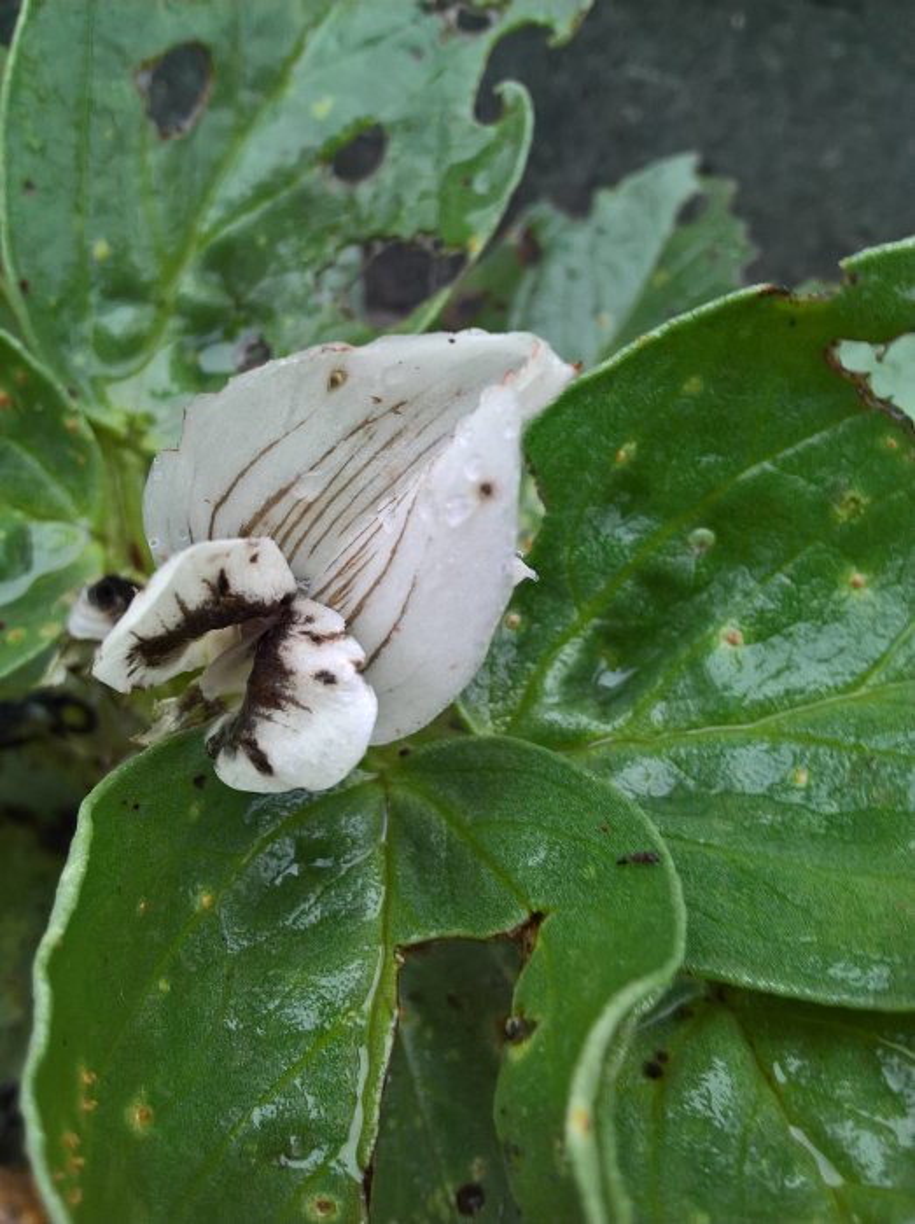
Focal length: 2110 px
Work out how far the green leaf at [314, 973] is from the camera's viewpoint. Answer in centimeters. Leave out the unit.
10.9
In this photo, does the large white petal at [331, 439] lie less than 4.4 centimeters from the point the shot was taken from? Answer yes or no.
no
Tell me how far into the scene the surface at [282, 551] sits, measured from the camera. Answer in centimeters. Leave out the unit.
10.8
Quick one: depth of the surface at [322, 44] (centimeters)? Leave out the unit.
13.1
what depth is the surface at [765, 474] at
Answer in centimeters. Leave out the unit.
11.5
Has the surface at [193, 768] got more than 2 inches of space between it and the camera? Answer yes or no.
yes
